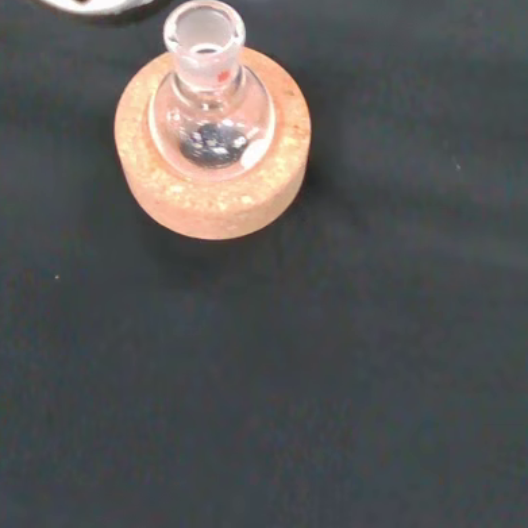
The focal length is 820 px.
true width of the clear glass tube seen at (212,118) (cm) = 4.3
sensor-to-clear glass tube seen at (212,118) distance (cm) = 31.1
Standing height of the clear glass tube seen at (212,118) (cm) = 9.4
